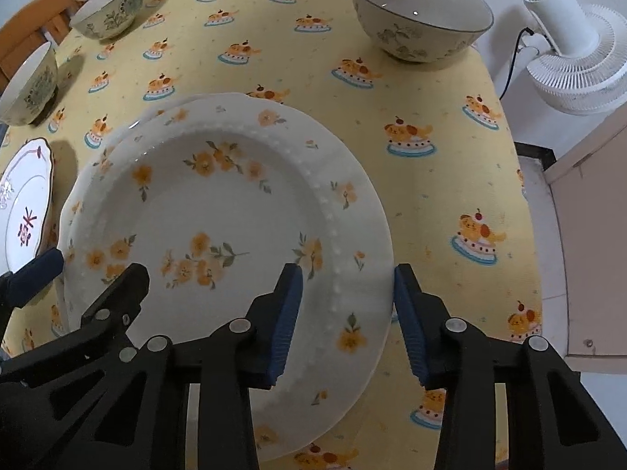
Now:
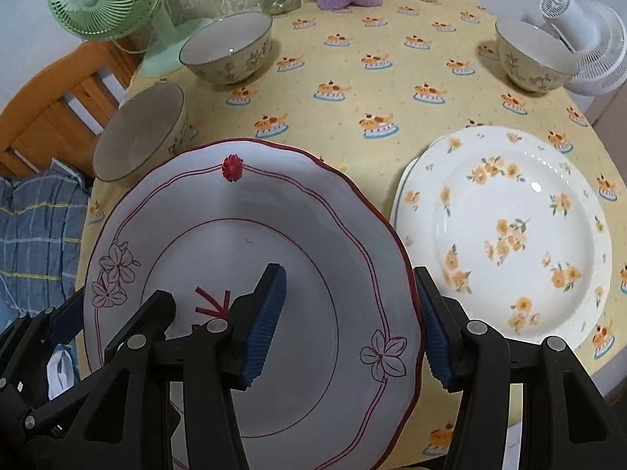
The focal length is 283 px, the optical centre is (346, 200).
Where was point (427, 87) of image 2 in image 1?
[244, 45]
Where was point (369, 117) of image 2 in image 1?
[161, 77]
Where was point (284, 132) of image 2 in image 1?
[103, 88]
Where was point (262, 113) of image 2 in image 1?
[104, 69]
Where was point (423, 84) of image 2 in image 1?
[242, 42]
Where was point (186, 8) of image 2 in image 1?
out of view
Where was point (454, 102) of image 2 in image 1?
[259, 64]
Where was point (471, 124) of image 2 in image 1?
[252, 91]
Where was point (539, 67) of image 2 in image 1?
[384, 15]
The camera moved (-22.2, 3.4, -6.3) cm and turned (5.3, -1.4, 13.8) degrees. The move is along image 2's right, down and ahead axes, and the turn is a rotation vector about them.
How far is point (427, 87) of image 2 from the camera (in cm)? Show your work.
In image 1: (244, 45)
Lens distortion: too large to triangulate
Depth by eye ≈ 31.0 cm
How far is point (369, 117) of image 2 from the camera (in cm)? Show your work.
In image 1: (161, 77)
Lens distortion: too large to triangulate
Depth by eye ≈ 29.1 cm
